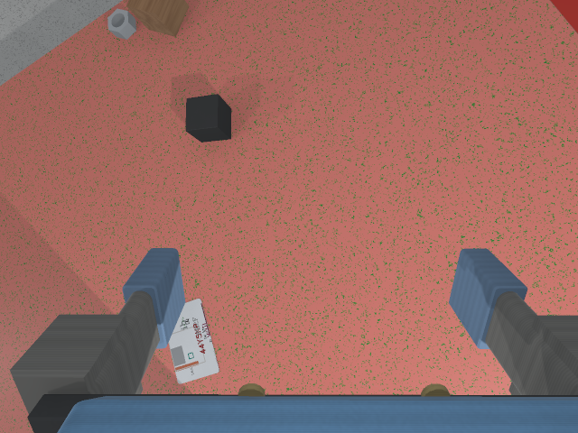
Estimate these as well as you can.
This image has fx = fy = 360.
which is deeper the block at pixel (208, 118) or the nut at pixel (119, 22)
Answer:
the nut
Is the card at pixel (192, 345) nearer than 77 cm to the camera or not?
Answer:
yes
depth of the spot at pixel (492, 249)
(in cm) A rough figure will do.
Answer:
35 cm
The block at pixel (208, 118) to the spot at pixel (171, 124), how far, in cm? A rough figure will do.
Answer:
9 cm
The spot at pixel (301, 305) — depth, in cm? A rough figure will do.
Answer:
39 cm
Say the depth of the spot at pixel (259, 133). (in cm) A rough figure will do.
Answer:
43 cm
